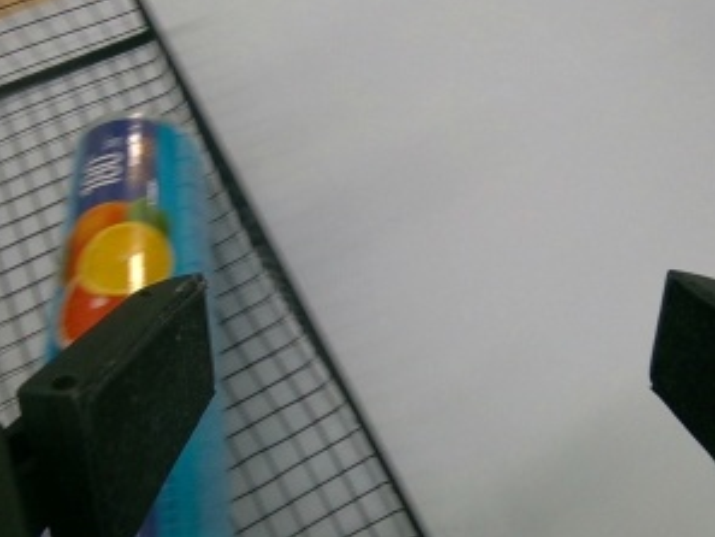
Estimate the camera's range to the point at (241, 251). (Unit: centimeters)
28.5
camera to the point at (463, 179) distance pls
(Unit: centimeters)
29.7
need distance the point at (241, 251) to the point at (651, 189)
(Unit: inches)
9.2
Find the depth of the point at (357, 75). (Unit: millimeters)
324
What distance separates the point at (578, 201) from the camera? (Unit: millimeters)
289
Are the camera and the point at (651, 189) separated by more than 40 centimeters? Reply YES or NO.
NO.
